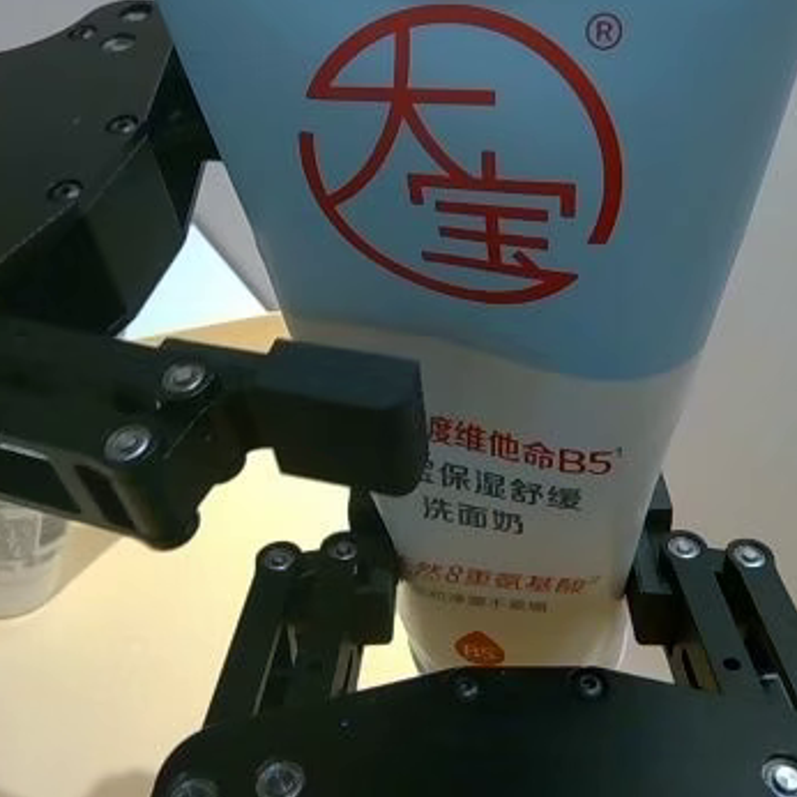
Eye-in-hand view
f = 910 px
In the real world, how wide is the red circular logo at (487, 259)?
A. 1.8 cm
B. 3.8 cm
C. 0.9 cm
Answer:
B. 3.8 cm
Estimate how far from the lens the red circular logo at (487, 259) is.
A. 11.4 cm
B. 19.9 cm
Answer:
A. 11.4 cm
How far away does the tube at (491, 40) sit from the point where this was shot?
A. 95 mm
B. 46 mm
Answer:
A. 95 mm
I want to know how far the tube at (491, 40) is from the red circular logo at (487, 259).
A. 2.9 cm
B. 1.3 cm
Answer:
A. 2.9 cm
